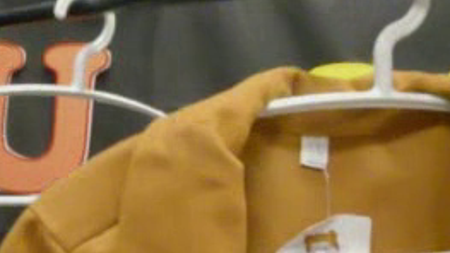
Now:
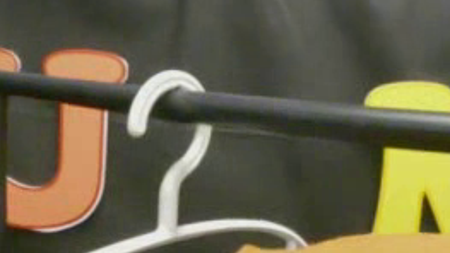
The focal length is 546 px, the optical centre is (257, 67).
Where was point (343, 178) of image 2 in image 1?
hidden
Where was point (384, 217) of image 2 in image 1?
hidden
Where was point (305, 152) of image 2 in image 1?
hidden
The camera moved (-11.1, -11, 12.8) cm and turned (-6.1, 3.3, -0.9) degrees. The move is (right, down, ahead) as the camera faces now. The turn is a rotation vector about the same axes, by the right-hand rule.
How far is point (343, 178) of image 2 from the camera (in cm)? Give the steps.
In image 1: hidden, so can't triangulate
Depth by eye ≈ 65.7 cm
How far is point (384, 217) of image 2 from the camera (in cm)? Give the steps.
In image 1: hidden, so can't triangulate
Depth by eye ≈ 64.3 cm
